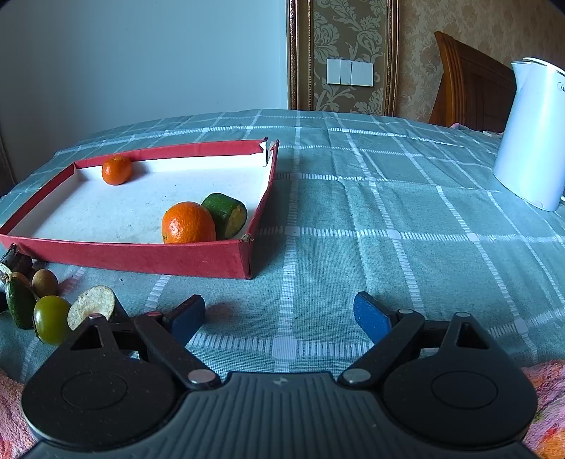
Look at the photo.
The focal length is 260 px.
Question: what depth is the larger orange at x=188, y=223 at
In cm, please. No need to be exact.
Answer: Roughly 17 centimetres from the viewpoint.

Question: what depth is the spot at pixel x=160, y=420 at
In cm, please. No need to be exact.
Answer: Roughly 4 centimetres from the viewpoint.

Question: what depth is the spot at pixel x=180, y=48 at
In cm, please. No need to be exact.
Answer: Roughly 66 centimetres from the viewpoint.

